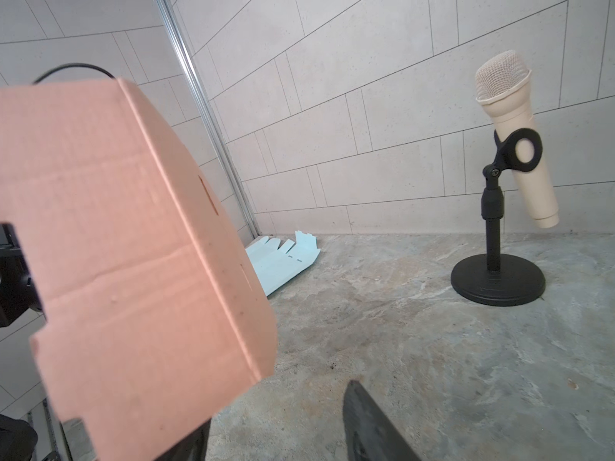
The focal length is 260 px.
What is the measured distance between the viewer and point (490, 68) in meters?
0.343

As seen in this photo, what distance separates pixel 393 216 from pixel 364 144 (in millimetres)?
185

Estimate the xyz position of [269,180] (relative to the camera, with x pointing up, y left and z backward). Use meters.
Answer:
(0.154, 0.134, -0.872)

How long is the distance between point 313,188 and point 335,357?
49.0 cm

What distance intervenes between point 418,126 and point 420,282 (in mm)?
302

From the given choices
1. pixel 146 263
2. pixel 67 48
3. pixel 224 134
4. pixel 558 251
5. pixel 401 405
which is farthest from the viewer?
pixel 224 134

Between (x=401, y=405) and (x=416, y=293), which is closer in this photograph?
(x=401, y=405)

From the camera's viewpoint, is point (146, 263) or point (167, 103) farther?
point (167, 103)

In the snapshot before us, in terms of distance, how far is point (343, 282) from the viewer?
0.572 m

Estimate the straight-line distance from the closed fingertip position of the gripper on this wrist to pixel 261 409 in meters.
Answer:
0.339

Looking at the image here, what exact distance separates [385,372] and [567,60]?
1.649 feet

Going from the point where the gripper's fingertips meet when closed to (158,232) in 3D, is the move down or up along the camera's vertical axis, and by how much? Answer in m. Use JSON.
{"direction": "up", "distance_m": 0.056}

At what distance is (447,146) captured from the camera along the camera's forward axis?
0.578m

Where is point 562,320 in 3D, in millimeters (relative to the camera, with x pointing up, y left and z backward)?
(-110, -326, -378)

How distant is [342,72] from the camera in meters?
0.613

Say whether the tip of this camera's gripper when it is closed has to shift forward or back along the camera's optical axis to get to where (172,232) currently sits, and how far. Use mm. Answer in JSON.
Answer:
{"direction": "back", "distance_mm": 22}

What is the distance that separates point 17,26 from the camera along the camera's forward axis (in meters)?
0.523

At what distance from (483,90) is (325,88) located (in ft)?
1.224

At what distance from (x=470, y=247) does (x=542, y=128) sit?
21.0cm

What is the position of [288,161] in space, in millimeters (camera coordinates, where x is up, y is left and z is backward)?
(192, 64, -798)

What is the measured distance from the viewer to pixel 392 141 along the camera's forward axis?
2.047 ft

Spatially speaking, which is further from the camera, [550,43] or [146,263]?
[550,43]

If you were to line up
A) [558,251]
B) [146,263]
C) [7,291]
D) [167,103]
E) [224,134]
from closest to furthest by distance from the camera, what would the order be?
1. [146,263]
2. [7,291]
3. [558,251]
4. [167,103]
5. [224,134]

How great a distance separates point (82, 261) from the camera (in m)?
0.057

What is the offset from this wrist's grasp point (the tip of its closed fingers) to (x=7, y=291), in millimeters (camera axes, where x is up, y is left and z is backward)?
(6, 259, -107)

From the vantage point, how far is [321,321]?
1.601 feet

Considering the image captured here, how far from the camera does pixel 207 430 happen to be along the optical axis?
0.255 ft
